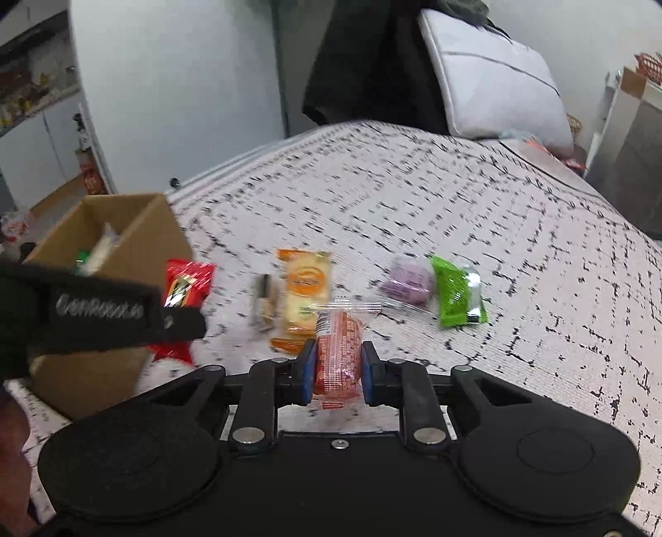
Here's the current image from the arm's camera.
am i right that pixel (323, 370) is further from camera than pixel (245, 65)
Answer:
no
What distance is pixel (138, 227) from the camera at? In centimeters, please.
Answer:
Around 20.0 cm.
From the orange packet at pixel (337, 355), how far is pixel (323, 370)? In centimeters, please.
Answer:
~0.9 cm
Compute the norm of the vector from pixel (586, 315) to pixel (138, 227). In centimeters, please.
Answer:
Best guess: 37.6 cm.
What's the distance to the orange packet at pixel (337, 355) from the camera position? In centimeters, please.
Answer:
Looks like 12.7 cm.
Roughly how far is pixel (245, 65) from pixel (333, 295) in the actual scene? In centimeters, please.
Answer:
Roughly 138.4 cm in a straight line.
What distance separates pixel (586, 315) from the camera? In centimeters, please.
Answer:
About 20.3 cm from the camera.
